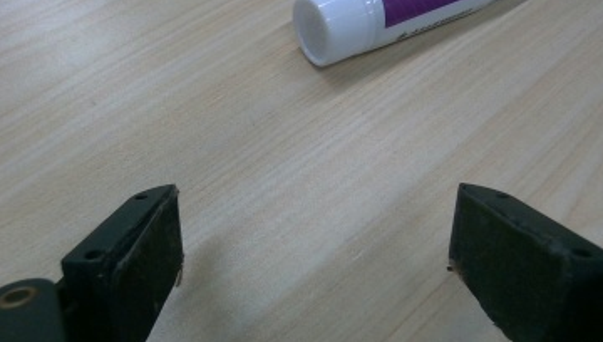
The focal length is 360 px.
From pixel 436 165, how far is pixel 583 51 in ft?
0.30

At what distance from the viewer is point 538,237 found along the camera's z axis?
0.218ft

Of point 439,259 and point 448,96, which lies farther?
point 448,96

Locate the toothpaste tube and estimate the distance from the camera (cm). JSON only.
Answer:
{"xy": [401, 9], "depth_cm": 13.5}

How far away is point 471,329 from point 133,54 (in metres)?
0.16

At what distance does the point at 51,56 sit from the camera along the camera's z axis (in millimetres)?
147

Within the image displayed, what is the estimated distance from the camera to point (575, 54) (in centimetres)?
15.9

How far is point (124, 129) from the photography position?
0.13m

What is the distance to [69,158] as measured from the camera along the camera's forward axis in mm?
127

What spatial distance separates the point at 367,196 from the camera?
0.13 m

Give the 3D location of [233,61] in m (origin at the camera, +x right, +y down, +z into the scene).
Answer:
(-0.028, -0.045, 0.150)

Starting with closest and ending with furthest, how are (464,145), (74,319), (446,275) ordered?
(74,319), (446,275), (464,145)

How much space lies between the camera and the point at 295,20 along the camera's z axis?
143 millimetres

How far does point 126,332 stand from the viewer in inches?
2.55

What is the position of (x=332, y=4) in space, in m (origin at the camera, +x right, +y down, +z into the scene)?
(0.011, -0.058, 0.128)

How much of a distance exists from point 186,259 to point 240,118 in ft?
0.18

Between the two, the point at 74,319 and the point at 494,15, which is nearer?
the point at 74,319

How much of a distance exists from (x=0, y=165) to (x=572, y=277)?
0.542ft
